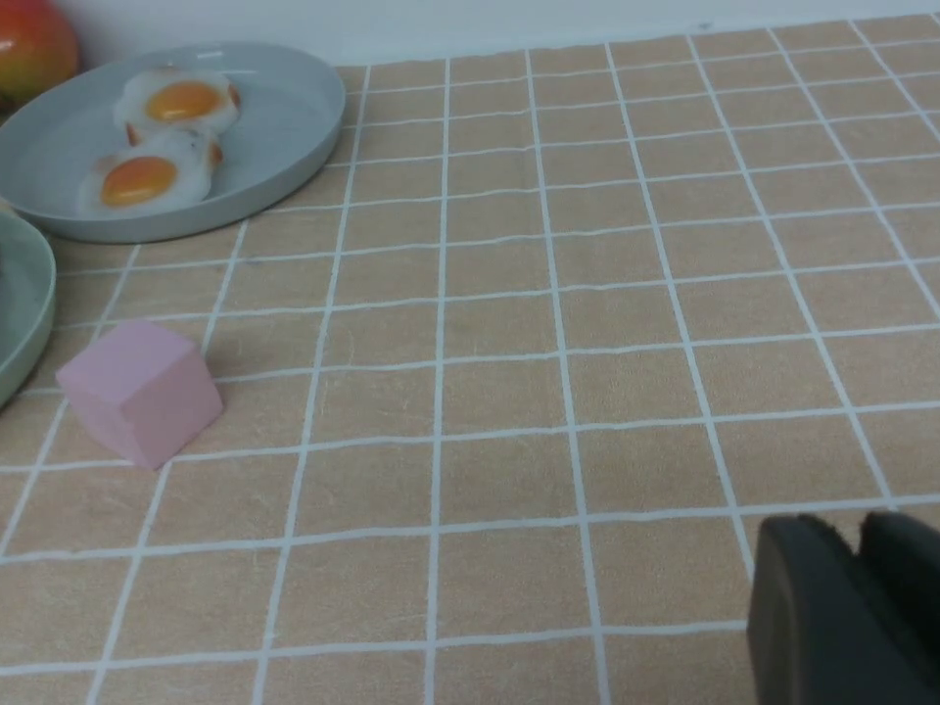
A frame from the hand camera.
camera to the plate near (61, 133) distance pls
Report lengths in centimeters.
49 cm
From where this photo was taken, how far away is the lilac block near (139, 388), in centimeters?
30 cm
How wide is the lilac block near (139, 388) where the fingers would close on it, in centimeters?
5 cm
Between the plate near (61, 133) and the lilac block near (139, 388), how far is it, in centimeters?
26 cm
